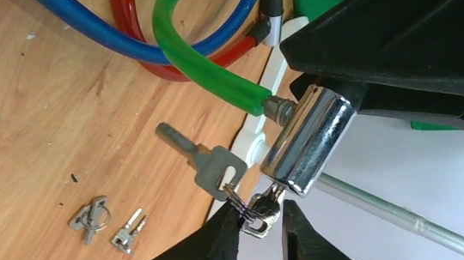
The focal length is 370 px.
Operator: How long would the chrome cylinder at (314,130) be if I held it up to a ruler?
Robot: 39 millimetres
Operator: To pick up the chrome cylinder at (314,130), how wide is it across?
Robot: 20 millimetres
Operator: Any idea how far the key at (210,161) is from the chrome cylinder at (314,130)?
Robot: 42 millimetres
